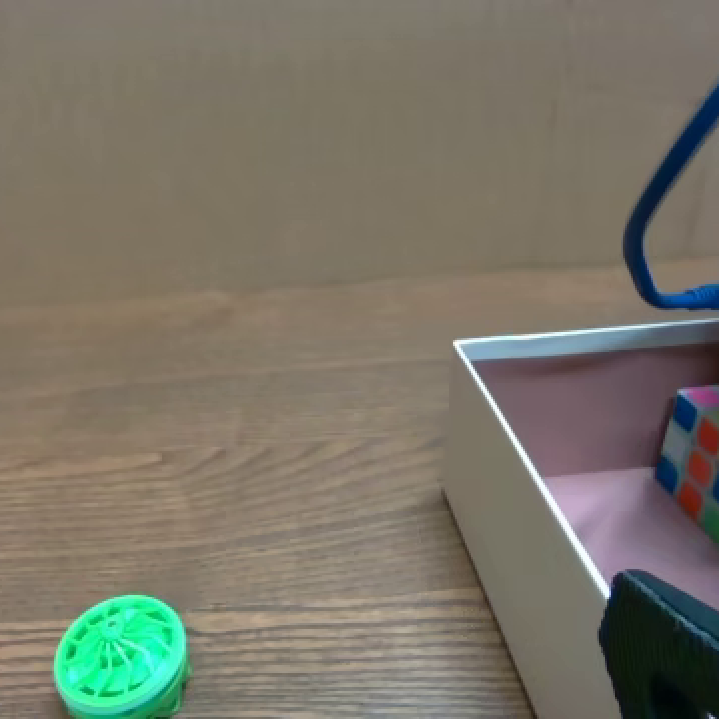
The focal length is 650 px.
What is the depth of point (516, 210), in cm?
57.9
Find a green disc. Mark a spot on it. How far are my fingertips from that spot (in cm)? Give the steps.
Where the fingertips would meet: pixel (285, 591), depth ≈ 9.5 cm
Green disc: pixel (122, 648), depth ≈ 25.0 cm
Forward = object depth - fingertip depth = 25.0 - 9.5 = 15.5 cm
Right of the fingertips ≈ -6.4 cm
Down from the fingertips ≈ 7.7 cm
Distance = sqrt(forward^2 + right^2 + down^2) = sqrt(15.5^2 + (-6.4)^2 + 7.7^2) = 18.5 cm
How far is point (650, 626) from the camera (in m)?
0.08
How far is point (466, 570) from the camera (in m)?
0.30
